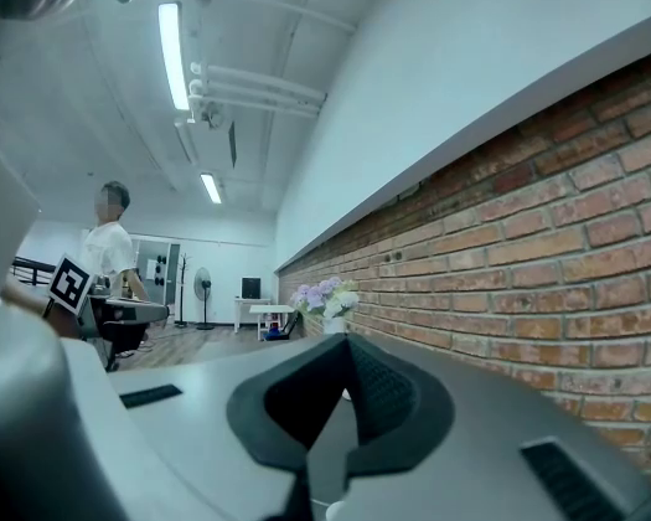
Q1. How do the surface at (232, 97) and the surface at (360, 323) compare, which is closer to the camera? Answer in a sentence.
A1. The surface at (360, 323) is closer.

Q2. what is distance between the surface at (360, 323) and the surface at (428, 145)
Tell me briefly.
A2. Close to 2.8 ft.

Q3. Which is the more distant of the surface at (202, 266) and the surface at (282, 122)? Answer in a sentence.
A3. That would be the surface at (202, 266).

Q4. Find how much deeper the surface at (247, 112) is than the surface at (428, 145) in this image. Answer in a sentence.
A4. The gap is 4.8 ft.

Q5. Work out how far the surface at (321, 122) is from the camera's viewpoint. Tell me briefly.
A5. Somewhere near 4.6 ft.

